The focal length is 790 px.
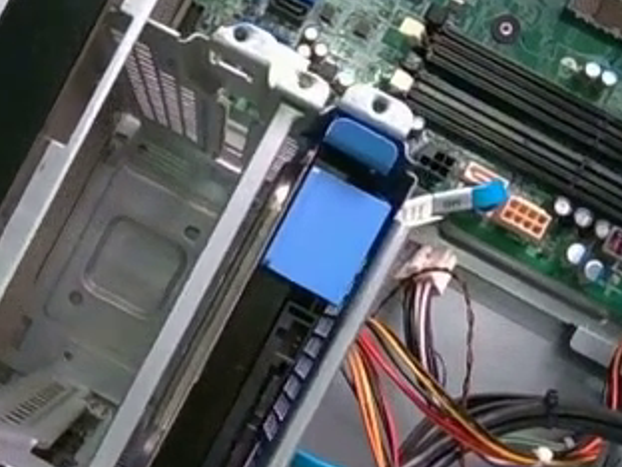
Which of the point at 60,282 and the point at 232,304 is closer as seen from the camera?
the point at 232,304

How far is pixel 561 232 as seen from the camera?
1.110 feet

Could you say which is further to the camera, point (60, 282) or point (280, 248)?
point (60, 282)

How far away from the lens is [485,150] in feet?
1.092

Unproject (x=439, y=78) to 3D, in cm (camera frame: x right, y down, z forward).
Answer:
(5.0, -6.1, 33.2)

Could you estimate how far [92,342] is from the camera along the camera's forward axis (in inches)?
12.78

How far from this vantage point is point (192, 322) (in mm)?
185

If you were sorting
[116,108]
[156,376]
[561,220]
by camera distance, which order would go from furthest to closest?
[561,220] → [116,108] → [156,376]

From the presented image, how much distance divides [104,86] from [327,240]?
0.061 metres

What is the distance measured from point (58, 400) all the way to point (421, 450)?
0.132m

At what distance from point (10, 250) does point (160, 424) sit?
0.182ft

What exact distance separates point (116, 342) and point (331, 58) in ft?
0.483

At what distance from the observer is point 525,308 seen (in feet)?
1.134

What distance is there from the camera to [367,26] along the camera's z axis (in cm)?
33.2

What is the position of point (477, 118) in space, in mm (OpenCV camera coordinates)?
(65, -45, 331)

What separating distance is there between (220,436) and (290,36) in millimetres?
193

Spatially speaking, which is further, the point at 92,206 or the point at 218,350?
the point at 92,206

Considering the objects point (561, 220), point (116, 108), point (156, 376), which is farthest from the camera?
point (561, 220)

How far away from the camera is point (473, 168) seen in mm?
329

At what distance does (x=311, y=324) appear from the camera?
188mm

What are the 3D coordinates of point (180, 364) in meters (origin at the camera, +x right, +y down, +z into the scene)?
(-0.031, 0.031, 0.186)

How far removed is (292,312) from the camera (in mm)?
188

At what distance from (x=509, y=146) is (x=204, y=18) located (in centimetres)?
13.3
